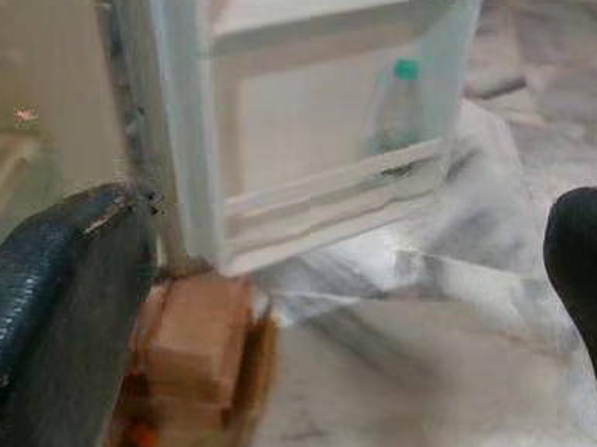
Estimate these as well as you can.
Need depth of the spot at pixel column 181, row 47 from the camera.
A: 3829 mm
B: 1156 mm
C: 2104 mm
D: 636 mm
D: 636 mm

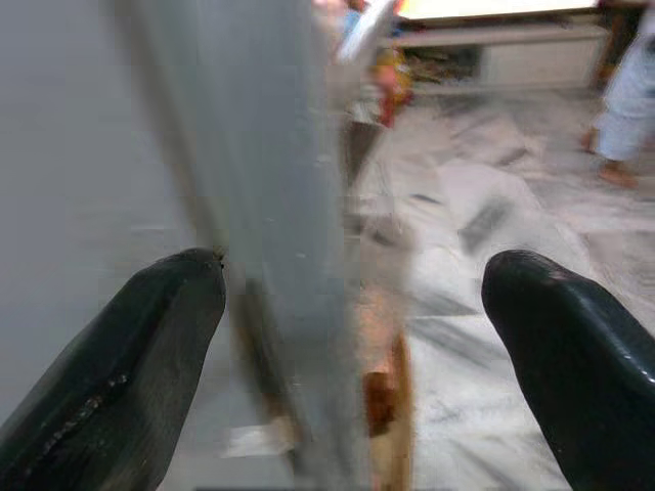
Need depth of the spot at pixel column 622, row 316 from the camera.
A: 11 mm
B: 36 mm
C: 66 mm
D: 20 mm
C: 66 mm

